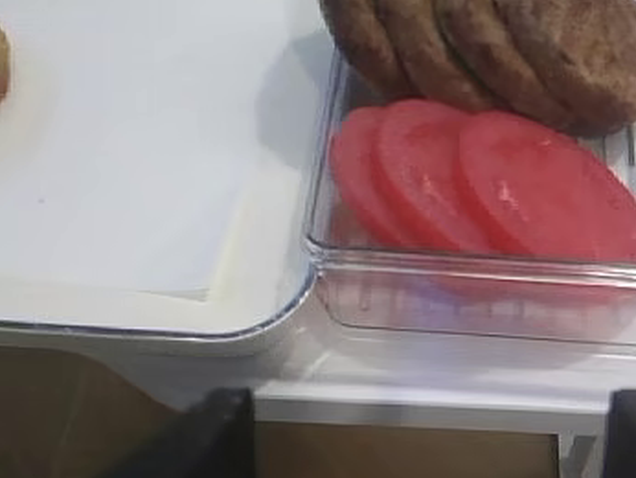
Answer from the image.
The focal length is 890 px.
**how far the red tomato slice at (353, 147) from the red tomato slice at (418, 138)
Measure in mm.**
Roughly 22 millimetres.

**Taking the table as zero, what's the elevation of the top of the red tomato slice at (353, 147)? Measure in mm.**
Roughly 54 millimetres.

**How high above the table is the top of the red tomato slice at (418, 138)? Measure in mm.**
Roughly 55 millimetres.

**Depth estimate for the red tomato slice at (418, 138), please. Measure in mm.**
Roughly 298 millimetres.

